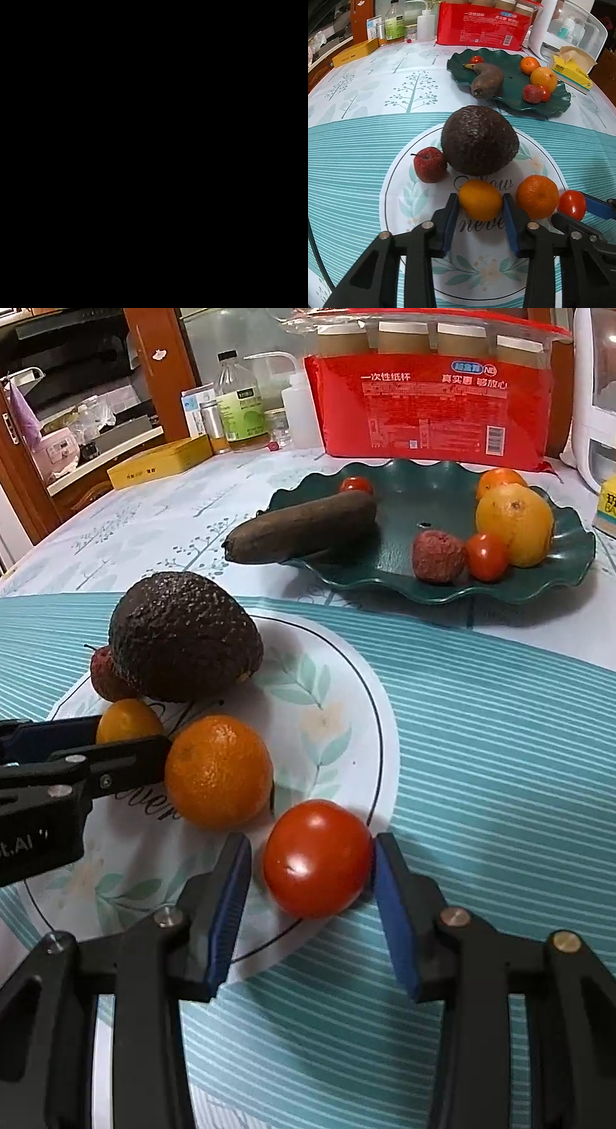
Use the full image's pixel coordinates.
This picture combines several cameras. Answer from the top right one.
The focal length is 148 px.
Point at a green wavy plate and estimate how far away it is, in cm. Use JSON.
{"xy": [512, 72], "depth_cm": 26.3}
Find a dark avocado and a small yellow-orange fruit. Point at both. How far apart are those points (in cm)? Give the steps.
Dark avocado: pixel (478, 140), depth ≈ 10.5 cm
Small yellow-orange fruit: pixel (480, 199), depth ≈ 10.5 cm
Gap across the image ≈ 4.3 cm
Depth gap = 10.5 - 10.5 = 0.0 cm
Total distance = sqrt(gap across the image^2 + depth gap^2) = sqrt(4.3^2 + 0.0^2) = 4.3 cm
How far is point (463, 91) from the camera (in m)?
0.211
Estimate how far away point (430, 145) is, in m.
0.154
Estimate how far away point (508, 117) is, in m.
0.195
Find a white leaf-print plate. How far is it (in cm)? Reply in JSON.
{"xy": [421, 207], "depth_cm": 12.1}
